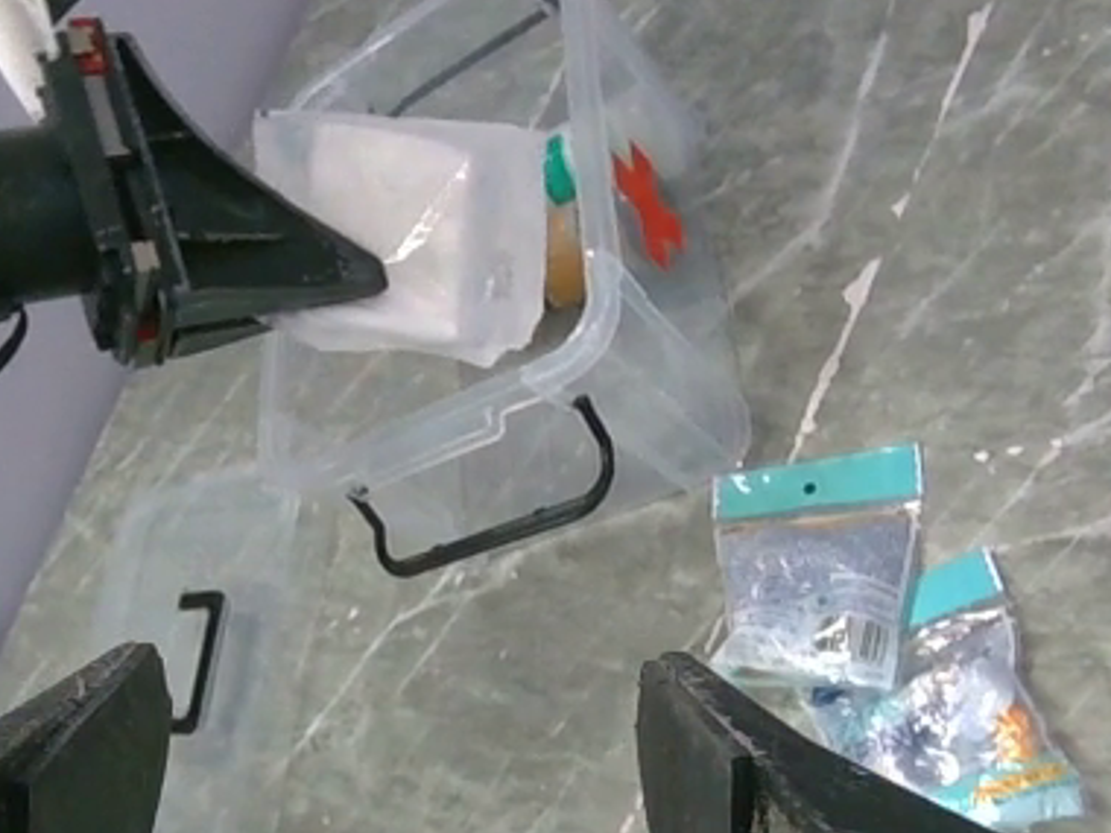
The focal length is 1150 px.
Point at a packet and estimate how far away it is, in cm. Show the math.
Position in the image: (817, 539)
Edge pixels: (719, 564), (912, 567)
Size in pixels = sqrt((912 - 719)^2 + (567 - 564)^2) = 193 px
True size ≈ 6.8 cm
Distance from the camera = focal length * true size / size in pixels = 1150 * 6.8 / 193 = 40.5 cm
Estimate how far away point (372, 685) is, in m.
0.553
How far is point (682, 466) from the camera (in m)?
0.456
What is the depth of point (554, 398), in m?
0.394
